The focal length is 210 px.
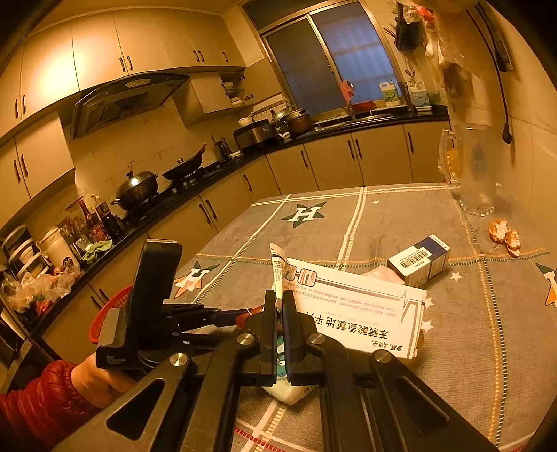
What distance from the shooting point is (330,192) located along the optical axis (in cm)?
52.3

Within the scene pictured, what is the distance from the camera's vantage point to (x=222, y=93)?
152.9 centimetres

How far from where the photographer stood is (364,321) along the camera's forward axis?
116mm

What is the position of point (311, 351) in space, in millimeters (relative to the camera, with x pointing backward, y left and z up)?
(-70, -14, -41)

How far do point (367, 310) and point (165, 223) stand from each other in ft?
3.508

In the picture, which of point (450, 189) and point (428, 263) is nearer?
point (428, 263)

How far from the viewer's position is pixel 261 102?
1857 mm

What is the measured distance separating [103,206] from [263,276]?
1.065 meters

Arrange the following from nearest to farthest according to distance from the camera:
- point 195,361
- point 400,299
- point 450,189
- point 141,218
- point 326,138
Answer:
point 195,361, point 400,299, point 450,189, point 141,218, point 326,138

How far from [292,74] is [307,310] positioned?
2252 mm

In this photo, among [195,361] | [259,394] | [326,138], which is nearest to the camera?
[195,361]

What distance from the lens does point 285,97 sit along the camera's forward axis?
5.715 ft

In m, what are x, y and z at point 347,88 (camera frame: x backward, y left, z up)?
(-1.254, -0.560, 1.161)

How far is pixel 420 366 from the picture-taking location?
0.130 metres

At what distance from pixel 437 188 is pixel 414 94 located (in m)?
1.428

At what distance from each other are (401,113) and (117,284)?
6.667 ft

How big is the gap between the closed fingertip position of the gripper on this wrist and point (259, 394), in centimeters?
12.0

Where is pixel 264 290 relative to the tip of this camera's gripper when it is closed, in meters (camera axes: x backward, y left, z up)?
(-0.170, 0.015, -0.035)

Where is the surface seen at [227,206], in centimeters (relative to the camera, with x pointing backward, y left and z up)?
(-133.6, 29.8, 21.7)

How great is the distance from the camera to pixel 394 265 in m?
0.205

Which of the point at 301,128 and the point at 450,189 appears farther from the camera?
the point at 301,128

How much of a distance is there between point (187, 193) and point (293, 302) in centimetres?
114.2

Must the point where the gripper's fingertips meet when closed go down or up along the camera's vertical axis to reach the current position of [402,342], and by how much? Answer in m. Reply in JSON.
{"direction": "down", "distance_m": 0.025}

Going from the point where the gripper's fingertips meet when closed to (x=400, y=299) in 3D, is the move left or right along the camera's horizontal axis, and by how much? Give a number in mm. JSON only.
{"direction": "right", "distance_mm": 80}

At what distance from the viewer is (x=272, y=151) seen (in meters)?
1.586

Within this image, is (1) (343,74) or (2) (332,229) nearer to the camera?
(2) (332,229)

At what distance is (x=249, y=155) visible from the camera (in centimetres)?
155.1
